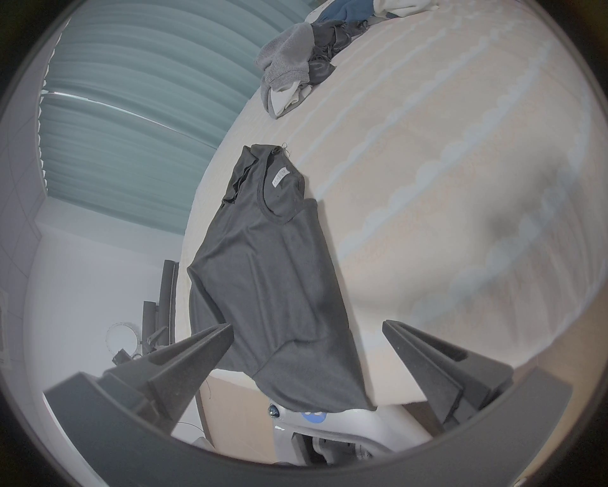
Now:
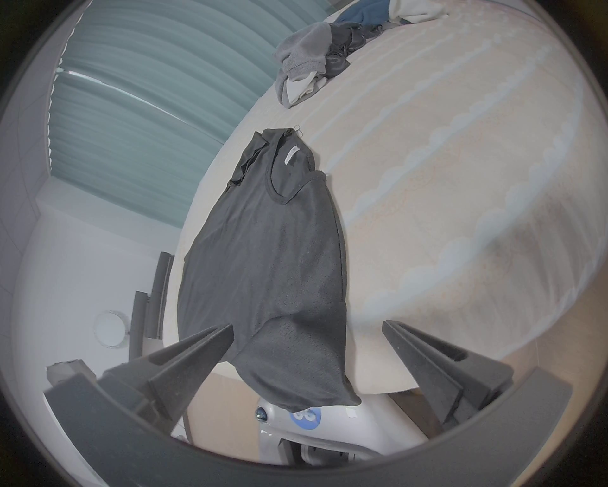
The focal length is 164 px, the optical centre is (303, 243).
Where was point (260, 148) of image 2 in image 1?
[249, 165]
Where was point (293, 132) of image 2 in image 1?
[281, 150]
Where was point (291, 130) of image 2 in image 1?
[278, 148]
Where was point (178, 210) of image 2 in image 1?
[178, 217]
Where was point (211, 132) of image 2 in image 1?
[203, 138]
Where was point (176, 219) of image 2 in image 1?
[177, 226]
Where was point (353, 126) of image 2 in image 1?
[339, 150]
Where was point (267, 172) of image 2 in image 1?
[259, 191]
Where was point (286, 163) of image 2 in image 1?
[275, 185]
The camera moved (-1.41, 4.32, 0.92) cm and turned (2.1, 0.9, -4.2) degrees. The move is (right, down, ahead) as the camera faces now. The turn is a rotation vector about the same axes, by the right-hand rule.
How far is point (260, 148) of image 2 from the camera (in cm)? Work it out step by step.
Same point in image 1: (249, 165)
Lens distortion: too large to triangulate
Estimated depth: about 32.8 cm
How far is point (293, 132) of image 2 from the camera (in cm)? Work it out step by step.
Same point in image 1: (281, 150)
Lens distortion: too large to triangulate
Estimated depth: about 25.6 cm
